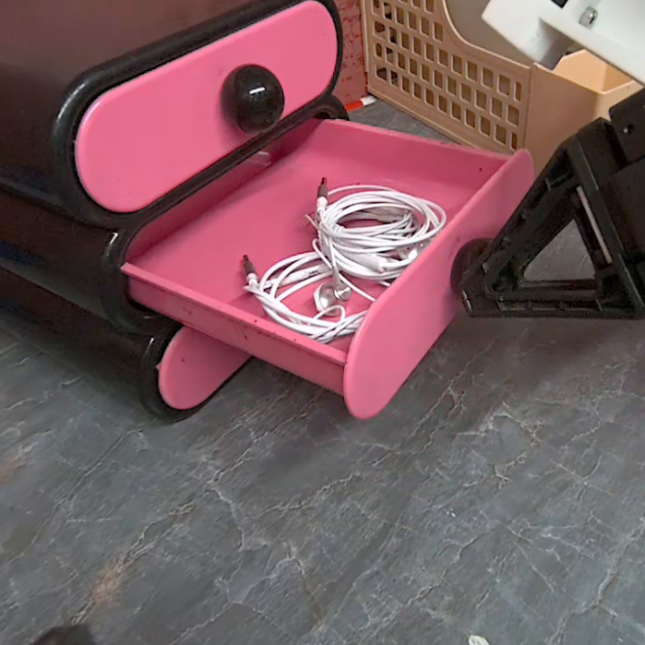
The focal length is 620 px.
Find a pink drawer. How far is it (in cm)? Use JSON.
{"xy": [156, 125], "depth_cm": 27.6}
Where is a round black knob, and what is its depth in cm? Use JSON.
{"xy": [255, 90], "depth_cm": 30.2}
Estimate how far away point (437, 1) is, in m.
0.556
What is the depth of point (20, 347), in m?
0.411
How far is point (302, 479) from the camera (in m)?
0.325
